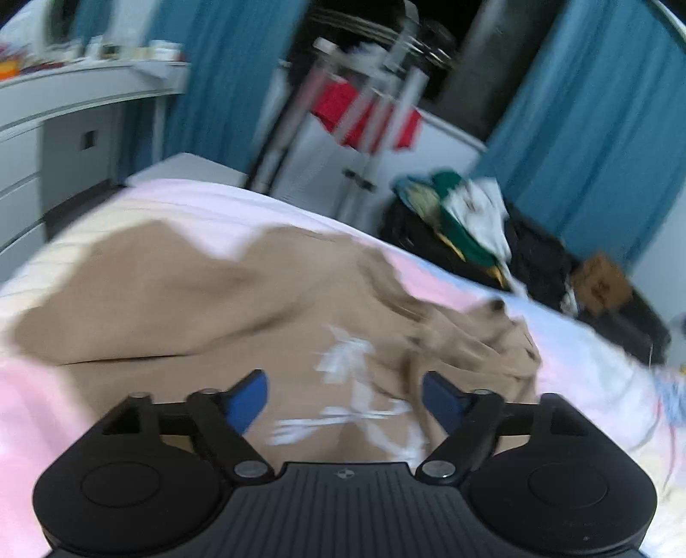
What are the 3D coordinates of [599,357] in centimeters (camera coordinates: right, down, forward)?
(50.7, 12.0, 47.9)

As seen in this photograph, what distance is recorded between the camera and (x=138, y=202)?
1.032 ft

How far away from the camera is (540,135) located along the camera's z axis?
1158mm

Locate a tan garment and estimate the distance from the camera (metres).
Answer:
(240,309), 0.210 metres

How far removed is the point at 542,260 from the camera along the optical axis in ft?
3.338

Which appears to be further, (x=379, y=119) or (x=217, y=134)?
(x=217, y=134)

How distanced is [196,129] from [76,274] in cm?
170.6

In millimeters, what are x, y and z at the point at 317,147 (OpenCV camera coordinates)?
(-130, -700, 1364)

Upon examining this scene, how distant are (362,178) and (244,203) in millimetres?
799

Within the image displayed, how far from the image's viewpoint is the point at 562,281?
1016 millimetres

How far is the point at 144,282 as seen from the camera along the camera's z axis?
0.186m

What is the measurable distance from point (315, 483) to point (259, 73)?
1.761 meters

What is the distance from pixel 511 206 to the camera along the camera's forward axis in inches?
43.85

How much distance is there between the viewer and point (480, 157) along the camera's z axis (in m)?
1.334

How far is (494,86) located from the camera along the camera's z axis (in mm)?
1268

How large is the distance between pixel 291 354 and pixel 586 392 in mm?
456

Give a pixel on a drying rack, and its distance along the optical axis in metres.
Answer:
[365, 107], 0.909 metres

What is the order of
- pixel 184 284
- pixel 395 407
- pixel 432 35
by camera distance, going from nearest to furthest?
pixel 184 284
pixel 395 407
pixel 432 35

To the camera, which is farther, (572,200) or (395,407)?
(572,200)
